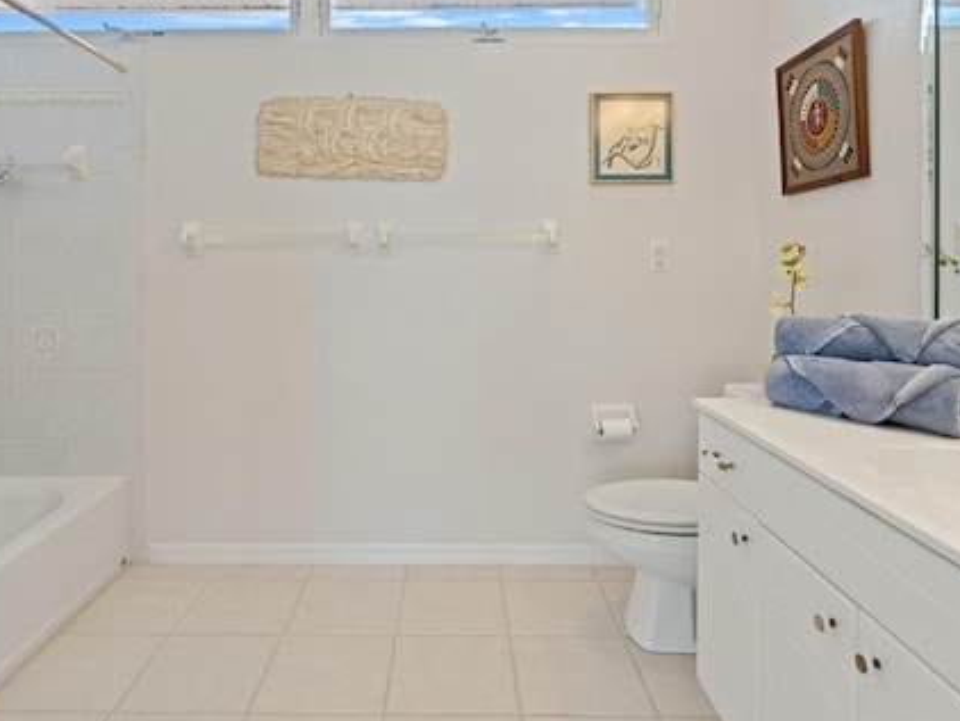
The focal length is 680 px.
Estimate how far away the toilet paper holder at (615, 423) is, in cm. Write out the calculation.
Opposite edges: (591, 422), (639, 422)
Real size ≈ 16.6 cm
Size in the image = 639 - 591 = 48 px
Depth = focal length * real size / size in the image = 680 * 16.6 / 48 = 235.2 cm
